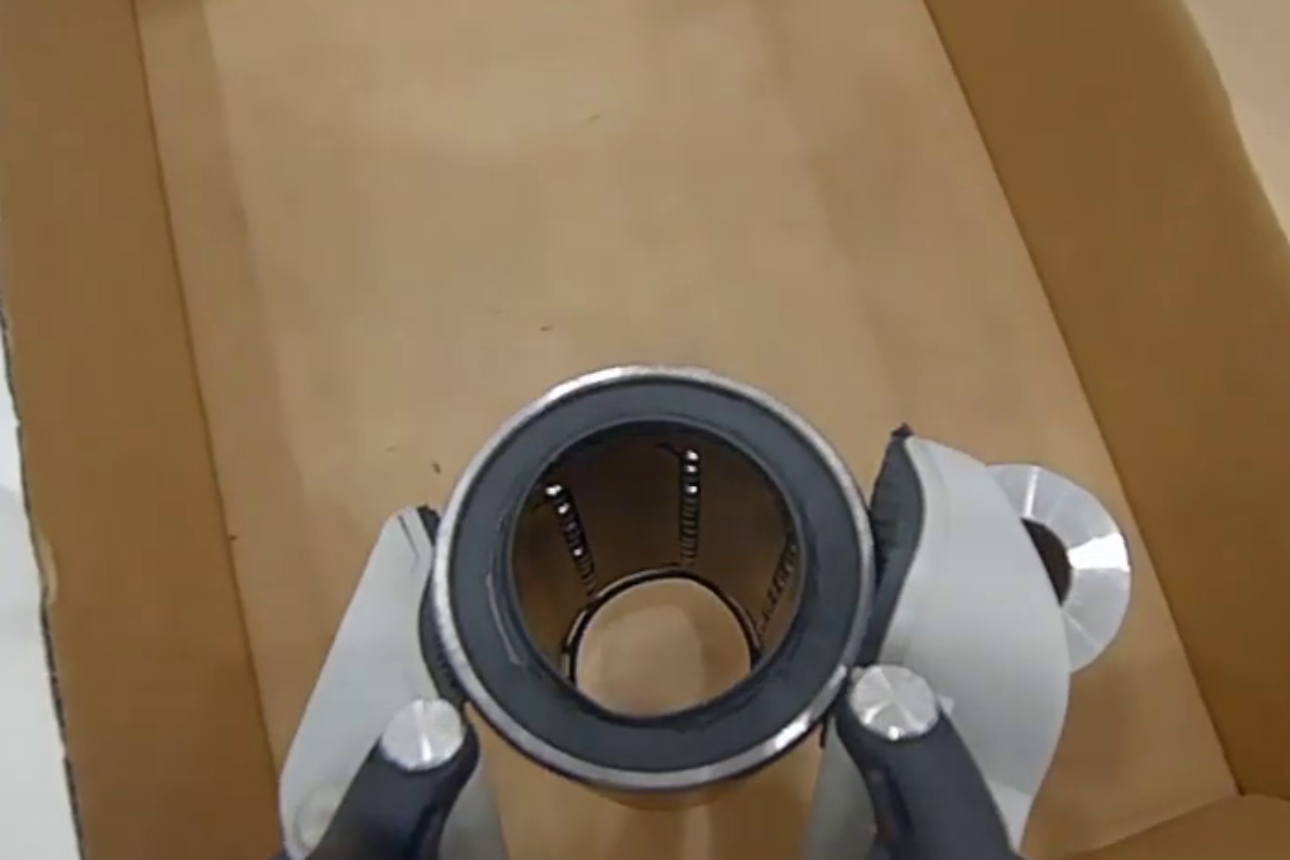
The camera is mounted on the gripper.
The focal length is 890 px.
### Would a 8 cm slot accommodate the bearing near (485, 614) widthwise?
yep

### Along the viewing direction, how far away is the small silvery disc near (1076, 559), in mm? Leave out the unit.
148

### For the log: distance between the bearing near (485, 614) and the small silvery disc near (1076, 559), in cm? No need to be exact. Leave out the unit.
10

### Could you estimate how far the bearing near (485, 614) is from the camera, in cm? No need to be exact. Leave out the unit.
10

